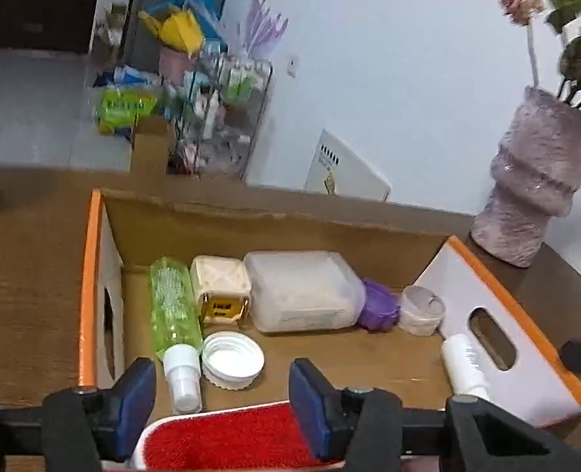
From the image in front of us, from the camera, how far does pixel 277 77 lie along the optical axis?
1.94 metres

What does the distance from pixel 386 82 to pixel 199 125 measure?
1004 mm

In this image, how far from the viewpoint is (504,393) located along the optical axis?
13.63 inches

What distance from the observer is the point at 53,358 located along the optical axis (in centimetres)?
26.9

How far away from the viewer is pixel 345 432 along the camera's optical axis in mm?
100

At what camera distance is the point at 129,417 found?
3.97 inches

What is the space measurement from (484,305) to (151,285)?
278mm

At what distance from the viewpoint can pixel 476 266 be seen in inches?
16.26

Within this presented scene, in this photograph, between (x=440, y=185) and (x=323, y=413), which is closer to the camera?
(x=323, y=413)

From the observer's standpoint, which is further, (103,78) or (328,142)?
(103,78)

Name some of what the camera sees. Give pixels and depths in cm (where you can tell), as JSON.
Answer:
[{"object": "white screw lid", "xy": [232, 359], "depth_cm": 29.6}, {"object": "clear green spray bottle", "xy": [173, 307]}, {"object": "frosted white plastic tub", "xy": [305, 291], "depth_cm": 35.4}, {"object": "open orange-edged cardboard box", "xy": [90, 284], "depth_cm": 23.5}, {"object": "white tube", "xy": [465, 368], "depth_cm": 35.2}, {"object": "small translucent cup", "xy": [420, 310], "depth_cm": 40.6}]

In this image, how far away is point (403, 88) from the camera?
1.24 metres

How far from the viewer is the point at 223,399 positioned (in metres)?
0.29

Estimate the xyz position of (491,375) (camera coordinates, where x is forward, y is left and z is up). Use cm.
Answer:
(36.3, -17.0, -11.3)

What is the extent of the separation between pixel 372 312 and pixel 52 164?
2.14 meters

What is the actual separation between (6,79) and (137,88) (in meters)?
1.40

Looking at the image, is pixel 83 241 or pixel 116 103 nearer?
pixel 83 241

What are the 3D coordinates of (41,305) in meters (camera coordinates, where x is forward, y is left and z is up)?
(0.303, 0.174, -0.049)
